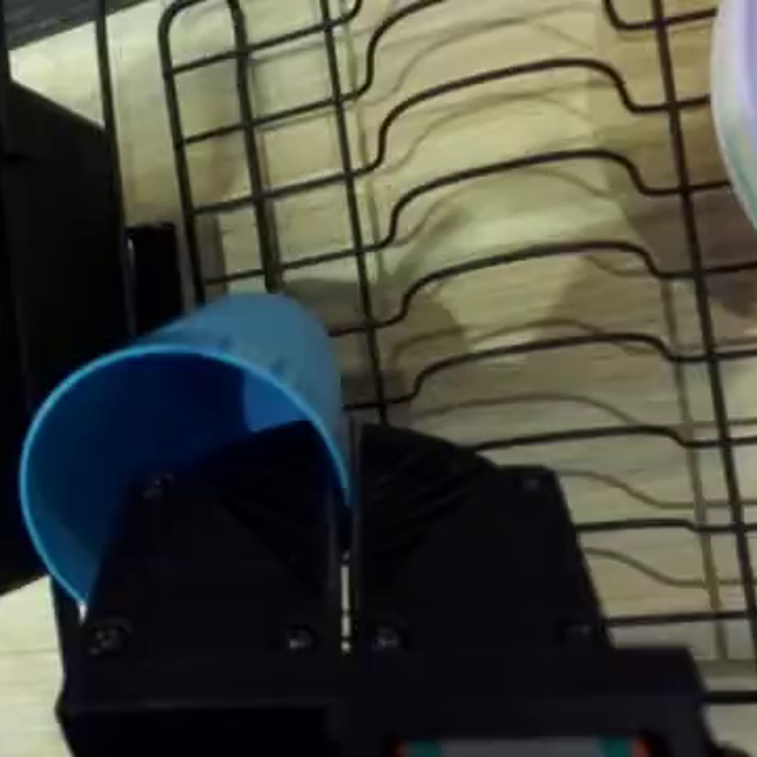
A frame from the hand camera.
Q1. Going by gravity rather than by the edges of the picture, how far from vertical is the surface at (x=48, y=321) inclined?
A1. 3 degrees.

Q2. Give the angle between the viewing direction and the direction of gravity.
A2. 11 degrees.

